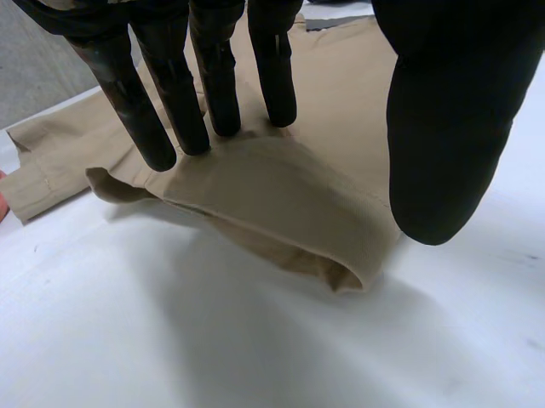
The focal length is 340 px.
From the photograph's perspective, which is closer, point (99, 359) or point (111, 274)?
point (99, 359)

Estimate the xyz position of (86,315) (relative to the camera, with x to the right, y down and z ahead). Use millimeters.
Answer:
(-102, 60, 181)

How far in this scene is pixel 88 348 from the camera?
6.56 inches

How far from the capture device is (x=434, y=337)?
14.9 centimetres

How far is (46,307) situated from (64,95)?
0.605 metres

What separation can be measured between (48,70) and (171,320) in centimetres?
66.1

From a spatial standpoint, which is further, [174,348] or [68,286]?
[68,286]

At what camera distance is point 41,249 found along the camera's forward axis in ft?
0.759

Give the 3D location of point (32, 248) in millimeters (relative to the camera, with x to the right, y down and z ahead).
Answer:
(-170, 30, 234)

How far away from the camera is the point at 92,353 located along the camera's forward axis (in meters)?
0.164

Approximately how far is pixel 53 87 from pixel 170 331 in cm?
66.3

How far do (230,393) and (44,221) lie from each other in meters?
0.208

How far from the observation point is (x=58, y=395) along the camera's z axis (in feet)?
0.493

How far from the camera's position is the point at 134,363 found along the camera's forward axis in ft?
0.518

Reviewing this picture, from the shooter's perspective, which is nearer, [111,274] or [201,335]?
[201,335]

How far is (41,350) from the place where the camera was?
170mm

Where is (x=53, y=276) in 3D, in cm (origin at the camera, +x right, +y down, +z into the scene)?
(-13.8, 4.4, 20.8)

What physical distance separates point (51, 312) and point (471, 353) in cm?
21.5

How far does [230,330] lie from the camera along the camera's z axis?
0.539 feet

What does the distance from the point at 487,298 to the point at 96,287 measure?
0.686ft

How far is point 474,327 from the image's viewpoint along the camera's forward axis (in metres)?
0.150
